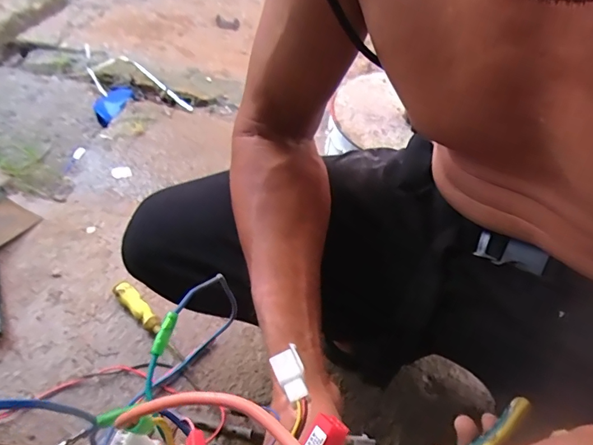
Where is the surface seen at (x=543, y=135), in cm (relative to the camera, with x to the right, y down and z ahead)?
(14.3, -5.0, 25.8)

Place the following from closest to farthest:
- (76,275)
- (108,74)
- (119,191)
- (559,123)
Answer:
(559,123) → (76,275) → (119,191) → (108,74)

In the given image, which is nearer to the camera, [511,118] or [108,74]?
[511,118]

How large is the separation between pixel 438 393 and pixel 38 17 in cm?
205.9

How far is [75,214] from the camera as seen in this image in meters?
0.870

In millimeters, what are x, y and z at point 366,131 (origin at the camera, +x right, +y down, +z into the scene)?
(121, -158, 771)

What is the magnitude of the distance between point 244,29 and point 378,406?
1695 mm

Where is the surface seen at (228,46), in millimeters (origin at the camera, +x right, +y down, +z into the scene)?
(-274, -704, 1768)

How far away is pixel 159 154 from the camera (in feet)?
4.303

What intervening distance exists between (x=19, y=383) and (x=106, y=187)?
0.700m

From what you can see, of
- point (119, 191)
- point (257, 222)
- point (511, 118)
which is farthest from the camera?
point (119, 191)

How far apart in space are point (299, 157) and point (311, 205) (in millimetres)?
48

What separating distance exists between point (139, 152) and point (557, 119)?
4.151 feet

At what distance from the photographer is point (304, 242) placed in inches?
15.47

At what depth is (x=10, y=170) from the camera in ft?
4.179

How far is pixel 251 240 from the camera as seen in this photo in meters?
0.394

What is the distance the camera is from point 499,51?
0.239m

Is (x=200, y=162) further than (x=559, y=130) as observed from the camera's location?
Yes

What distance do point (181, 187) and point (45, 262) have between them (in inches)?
17.44

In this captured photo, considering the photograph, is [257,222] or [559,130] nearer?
[559,130]

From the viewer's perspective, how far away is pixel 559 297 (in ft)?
1.133

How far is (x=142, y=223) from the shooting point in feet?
1.575

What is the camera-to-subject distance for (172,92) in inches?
61.77
